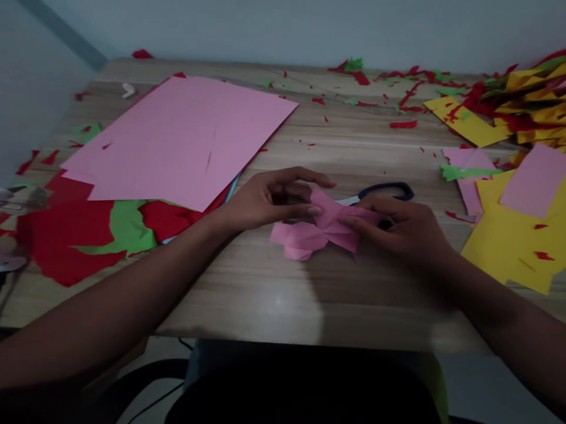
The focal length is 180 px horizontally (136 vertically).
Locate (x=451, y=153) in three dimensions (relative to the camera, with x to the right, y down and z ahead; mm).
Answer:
(268, -125, 255)

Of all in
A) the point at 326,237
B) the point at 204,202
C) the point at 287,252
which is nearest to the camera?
the point at 326,237

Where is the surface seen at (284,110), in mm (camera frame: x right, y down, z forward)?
(5, -231, 313)

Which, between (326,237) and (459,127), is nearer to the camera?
(326,237)

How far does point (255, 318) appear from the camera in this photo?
0.716 ft

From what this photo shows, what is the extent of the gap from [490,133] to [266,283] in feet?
1.52

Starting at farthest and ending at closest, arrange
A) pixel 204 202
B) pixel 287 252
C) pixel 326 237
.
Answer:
pixel 204 202 > pixel 287 252 > pixel 326 237

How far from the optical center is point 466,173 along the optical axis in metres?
0.23

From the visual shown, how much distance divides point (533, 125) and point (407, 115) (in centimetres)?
19.1

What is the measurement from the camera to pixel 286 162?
0.29 meters

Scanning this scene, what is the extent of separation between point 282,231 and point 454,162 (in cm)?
29.5

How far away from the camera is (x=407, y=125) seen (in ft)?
0.92

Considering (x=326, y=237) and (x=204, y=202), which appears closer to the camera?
(x=326, y=237)

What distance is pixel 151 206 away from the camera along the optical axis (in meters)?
0.27

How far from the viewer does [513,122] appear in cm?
24.9

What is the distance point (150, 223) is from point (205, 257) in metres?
0.11

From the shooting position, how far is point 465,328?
17.9 cm

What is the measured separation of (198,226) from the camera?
205 millimetres

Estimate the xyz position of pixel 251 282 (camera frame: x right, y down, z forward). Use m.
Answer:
(-0.035, 0.112, 0.230)

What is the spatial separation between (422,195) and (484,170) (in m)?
0.11

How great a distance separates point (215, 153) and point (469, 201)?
384mm

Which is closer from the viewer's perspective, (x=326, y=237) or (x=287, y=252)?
(x=326, y=237)

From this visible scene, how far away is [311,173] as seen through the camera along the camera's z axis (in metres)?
0.18
